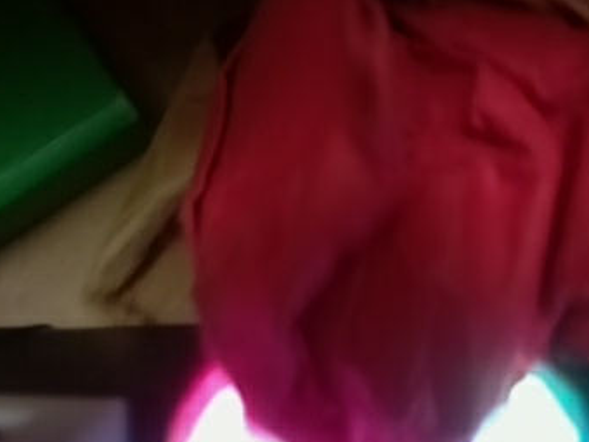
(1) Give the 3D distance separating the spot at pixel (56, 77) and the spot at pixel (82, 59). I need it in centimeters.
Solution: 0.4
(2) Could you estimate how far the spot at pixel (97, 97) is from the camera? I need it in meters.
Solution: 0.083
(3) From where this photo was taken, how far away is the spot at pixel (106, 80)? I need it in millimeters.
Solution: 83
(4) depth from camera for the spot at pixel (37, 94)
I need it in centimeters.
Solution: 8.2
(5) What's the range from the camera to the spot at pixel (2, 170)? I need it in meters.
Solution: 0.081
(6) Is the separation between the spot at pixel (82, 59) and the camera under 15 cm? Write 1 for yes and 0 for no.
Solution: 1
